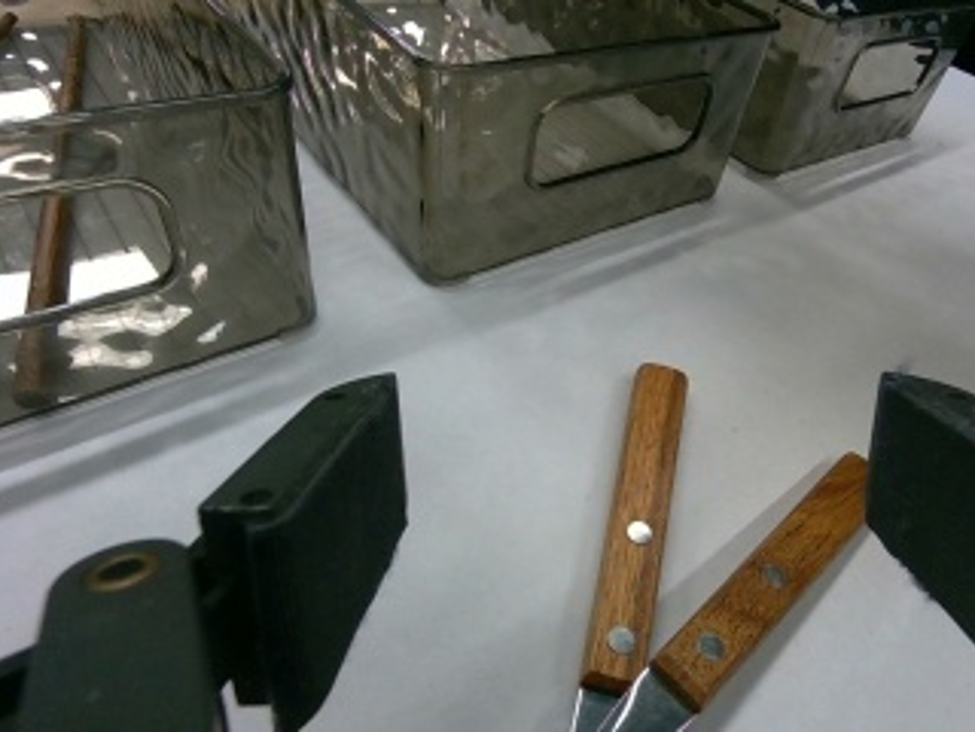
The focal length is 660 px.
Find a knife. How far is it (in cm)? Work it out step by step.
Position in the image: (717, 638)
Endpoints: (720, 586), (770, 630)
Size in the image = √((770 - 720)² + (630 - 586)²) = 67 px
Real size ≈ 1.4 cm
Depth = focal length · real size / size in the image = 660 · 1.4 / 67 = 13.8 cm
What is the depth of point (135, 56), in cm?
29.0
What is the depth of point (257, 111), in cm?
15.3
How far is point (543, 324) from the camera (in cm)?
22.5
